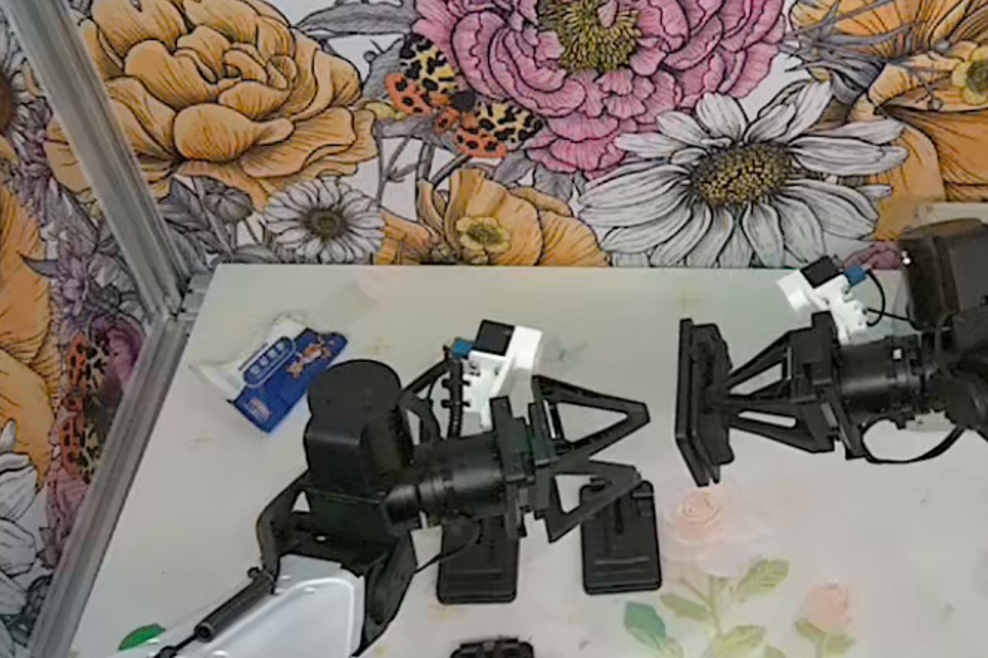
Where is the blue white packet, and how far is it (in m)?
(274, 387), 1.123 m
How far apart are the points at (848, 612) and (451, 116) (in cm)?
61.0
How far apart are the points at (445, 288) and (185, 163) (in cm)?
29.2
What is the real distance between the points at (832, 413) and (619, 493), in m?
0.167
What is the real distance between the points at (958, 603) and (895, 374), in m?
0.317
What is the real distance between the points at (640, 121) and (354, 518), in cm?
56.4
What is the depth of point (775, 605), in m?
0.999
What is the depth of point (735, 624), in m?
0.983
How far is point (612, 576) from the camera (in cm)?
99.8
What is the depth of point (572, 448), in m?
0.717
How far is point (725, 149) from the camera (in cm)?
114.8
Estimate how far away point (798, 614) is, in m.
0.985
